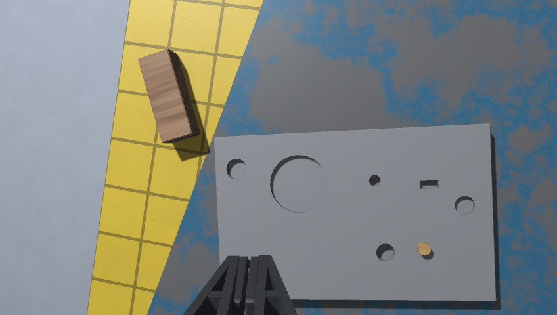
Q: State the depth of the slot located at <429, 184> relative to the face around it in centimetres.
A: 0.6
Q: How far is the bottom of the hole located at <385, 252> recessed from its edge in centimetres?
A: 0.9
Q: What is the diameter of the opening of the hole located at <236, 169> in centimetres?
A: 1.7
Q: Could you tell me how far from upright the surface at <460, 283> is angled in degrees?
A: 90
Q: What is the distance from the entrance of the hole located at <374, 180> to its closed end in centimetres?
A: 0.9
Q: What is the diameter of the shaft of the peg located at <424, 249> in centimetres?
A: 0.9
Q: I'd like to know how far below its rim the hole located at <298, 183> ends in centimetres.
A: 0.4
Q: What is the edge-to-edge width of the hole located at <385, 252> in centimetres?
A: 1.4
